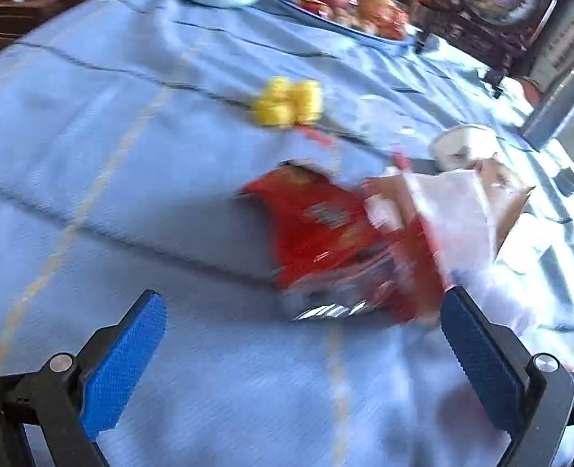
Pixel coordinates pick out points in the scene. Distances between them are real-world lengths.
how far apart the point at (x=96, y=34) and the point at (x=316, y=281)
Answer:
approximately 34.4 cm
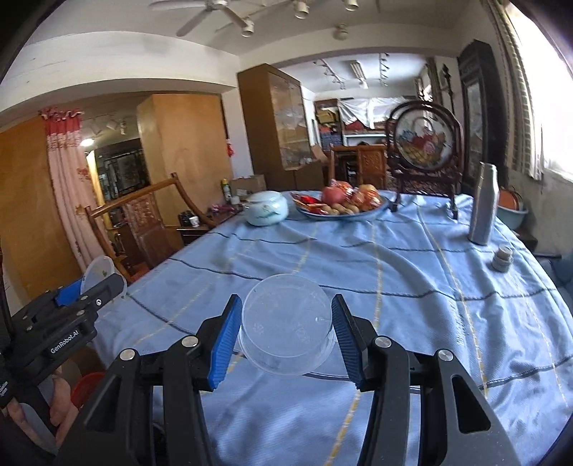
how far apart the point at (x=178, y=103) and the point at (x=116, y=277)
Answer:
approximately 240.1 cm
